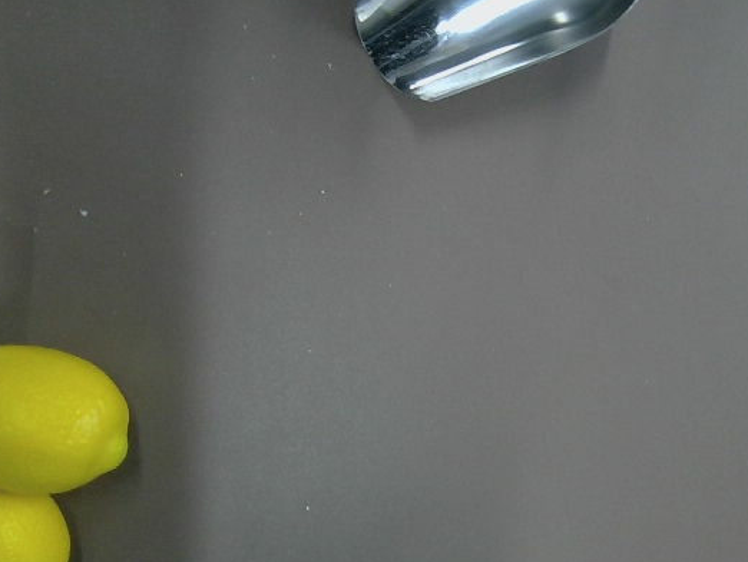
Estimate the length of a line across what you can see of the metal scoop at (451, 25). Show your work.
Actual size ~ 12.1 cm
Edges: (357, 25), (611, 25)
Size in pixels = 611 - 357 = 254 px
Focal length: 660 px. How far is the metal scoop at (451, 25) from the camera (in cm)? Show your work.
Depth = focal length * actual size / size in pixels = 660 * 12.1 / 254 = 31.4 cm
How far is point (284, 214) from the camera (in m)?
0.342
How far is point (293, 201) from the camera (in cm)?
34.2
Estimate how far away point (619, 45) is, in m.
0.348
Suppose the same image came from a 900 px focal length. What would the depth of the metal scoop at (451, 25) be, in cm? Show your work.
Depth = focal length * actual size / size in pixels = 900 * 12.1 / 254 = 42.9 cm
